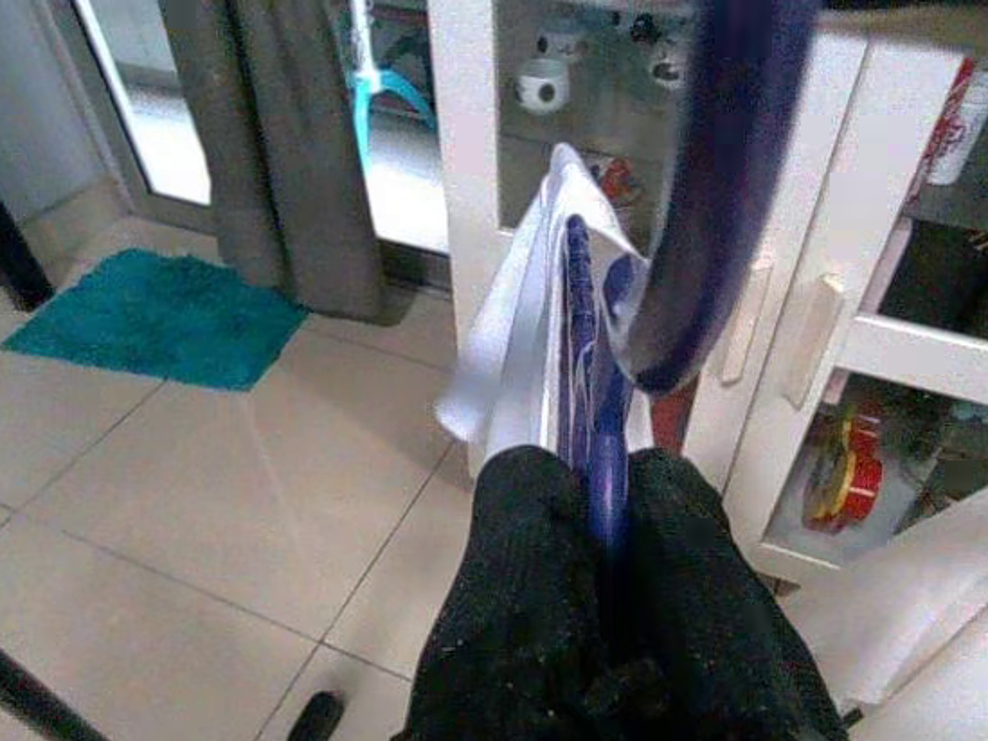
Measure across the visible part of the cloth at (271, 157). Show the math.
Real size ~ 21.7 cm
Edge pixels: (210, 169), (355, 143)
Apparent size = sqrt((355 - 210)**2 + (169 - 143)**2) = 147 px
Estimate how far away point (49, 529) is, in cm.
103.5
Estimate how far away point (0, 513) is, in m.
1.054
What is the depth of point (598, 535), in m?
0.076
